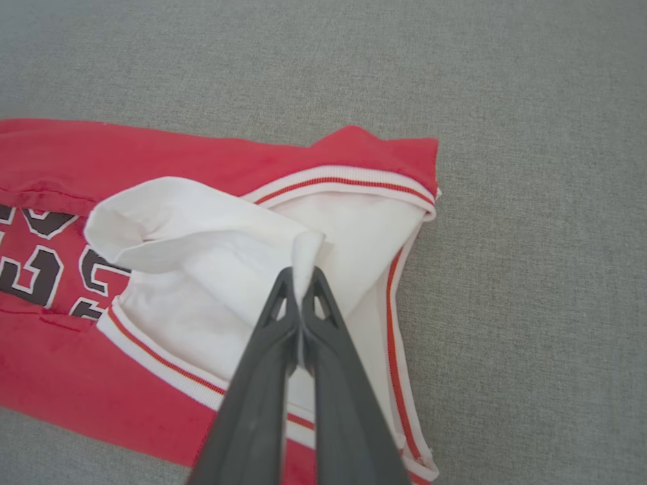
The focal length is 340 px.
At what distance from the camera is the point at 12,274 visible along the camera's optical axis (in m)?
0.195

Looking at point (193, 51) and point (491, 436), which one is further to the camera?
point (193, 51)

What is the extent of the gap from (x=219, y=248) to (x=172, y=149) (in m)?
0.098

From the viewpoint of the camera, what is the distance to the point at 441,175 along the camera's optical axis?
0.665ft

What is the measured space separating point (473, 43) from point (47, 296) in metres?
0.327

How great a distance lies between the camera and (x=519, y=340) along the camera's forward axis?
0.167 m

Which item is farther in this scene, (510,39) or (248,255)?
(510,39)

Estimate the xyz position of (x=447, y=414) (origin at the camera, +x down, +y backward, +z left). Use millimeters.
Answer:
(83, -157, -60)

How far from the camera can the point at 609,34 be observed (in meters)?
0.255

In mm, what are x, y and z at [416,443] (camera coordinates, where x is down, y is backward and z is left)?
(92, -148, -43)

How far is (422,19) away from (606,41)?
0.134 metres

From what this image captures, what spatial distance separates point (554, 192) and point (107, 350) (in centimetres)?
26.4

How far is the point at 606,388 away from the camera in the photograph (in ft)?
0.513

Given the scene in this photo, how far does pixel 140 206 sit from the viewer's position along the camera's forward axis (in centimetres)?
16.0

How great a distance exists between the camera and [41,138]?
0.692 feet

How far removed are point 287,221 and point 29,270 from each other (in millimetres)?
173

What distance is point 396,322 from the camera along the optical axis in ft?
0.549

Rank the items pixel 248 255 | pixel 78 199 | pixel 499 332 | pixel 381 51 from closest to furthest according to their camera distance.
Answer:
1. pixel 248 255
2. pixel 499 332
3. pixel 78 199
4. pixel 381 51

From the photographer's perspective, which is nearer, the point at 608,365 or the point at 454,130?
the point at 608,365

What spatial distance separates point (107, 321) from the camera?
0.170 metres

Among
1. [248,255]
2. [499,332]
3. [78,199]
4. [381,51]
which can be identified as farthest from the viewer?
[381,51]

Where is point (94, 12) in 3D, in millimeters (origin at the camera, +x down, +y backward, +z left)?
(-208, -302, 207)

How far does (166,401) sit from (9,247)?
0.148 meters
